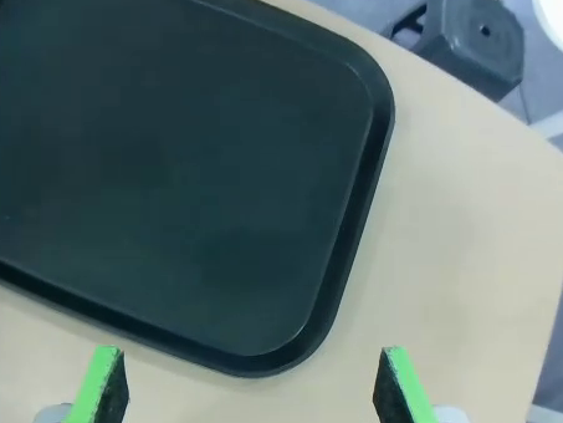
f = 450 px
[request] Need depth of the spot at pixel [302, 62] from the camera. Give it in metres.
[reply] 0.340
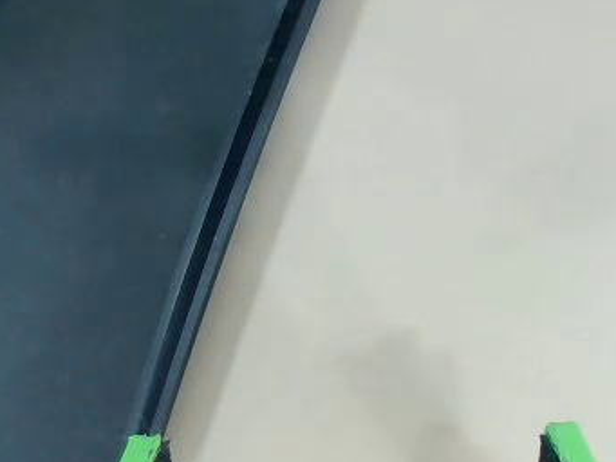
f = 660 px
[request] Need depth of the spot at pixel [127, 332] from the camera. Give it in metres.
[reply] 0.232
